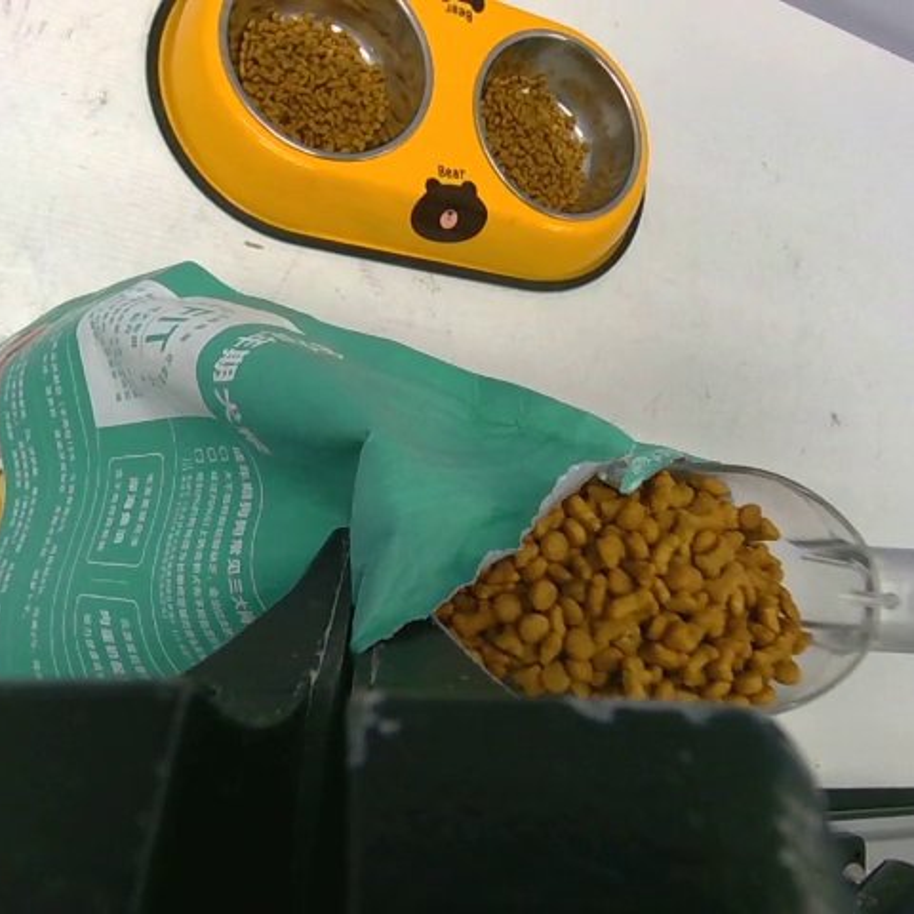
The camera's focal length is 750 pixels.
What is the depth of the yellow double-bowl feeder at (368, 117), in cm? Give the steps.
Physical span: about 35.2 cm
Opposite edges: (149, 76), (647, 169)
Apparent span = sqrt((647 - 149)^2 + (169 - 76)^2) = 507 px
Distance from the camera = focal length * physical span / apparent span = 750 * 35.2 / 507 = 52.1 cm
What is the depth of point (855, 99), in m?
0.71
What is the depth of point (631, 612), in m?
0.15
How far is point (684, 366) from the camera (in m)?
0.61
